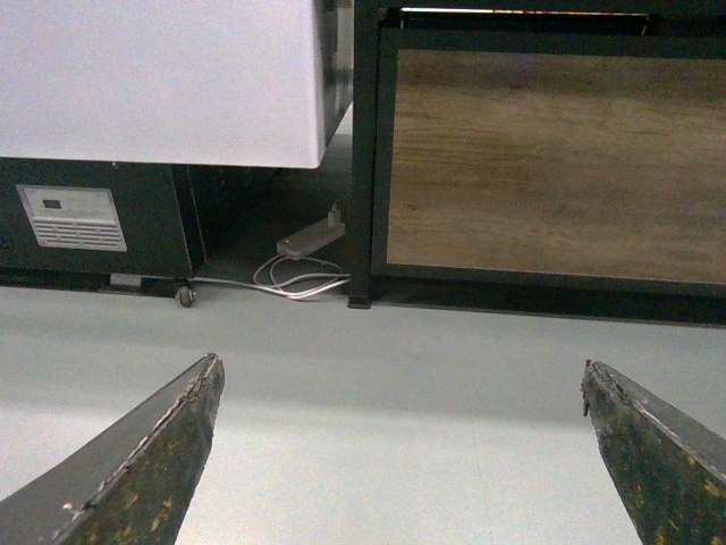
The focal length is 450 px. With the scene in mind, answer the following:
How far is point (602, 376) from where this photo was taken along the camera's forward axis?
9.2cm

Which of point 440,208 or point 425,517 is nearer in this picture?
point 425,517

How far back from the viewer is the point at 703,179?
829 mm

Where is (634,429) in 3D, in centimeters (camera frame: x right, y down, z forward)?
(5.0, 2.8, 8.3)

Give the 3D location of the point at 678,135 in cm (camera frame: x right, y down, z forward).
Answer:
(55.6, -24.8, 78.7)

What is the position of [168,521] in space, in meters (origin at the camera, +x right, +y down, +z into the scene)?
(-0.034, 0.043, 0.078)

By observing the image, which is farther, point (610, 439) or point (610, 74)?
point (610, 74)

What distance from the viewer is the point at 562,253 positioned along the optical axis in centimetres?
92.9

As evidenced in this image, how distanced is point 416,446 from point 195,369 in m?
0.703

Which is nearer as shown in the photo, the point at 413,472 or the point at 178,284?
the point at 413,472

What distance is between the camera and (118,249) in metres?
0.973

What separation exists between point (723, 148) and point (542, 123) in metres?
0.322

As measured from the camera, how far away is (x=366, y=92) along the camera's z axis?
77.7 cm

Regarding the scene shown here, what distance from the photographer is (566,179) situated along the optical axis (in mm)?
848

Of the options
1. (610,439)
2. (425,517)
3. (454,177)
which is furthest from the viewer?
(454,177)

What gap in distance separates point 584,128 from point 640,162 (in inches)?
5.08

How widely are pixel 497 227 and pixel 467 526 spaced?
54.3 cm

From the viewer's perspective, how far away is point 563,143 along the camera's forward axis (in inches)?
31.98

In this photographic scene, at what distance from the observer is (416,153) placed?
0.842 meters

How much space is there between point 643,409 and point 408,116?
792mm

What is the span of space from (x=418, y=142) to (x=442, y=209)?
143 mm

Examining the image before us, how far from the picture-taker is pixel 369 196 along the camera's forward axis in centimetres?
88.2

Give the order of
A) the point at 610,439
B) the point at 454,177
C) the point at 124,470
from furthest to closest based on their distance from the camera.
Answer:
the point at 454,177
the point at 610,439
the point at 124,470
